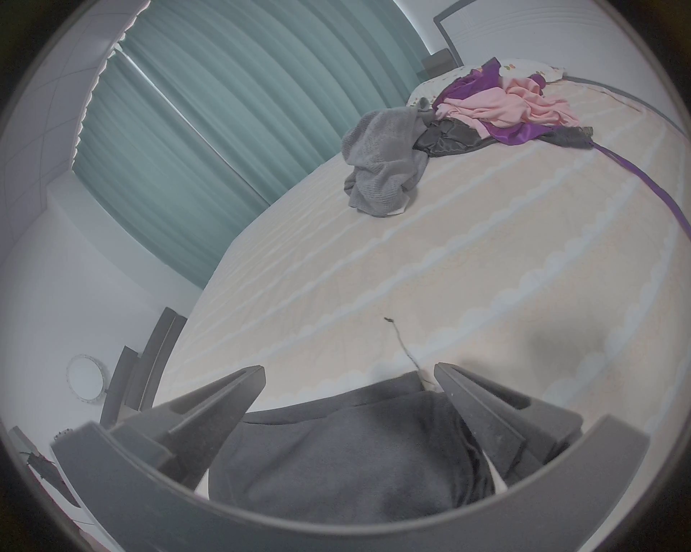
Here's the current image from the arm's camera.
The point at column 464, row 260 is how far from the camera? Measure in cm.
15.3 cm
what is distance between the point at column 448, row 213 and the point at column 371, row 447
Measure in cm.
23.7 cm
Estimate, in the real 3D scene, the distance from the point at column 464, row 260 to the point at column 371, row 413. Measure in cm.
14.7 cm
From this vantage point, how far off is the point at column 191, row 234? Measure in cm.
156.2 cm
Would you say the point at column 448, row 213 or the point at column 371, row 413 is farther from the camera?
The point at column 448, row 213
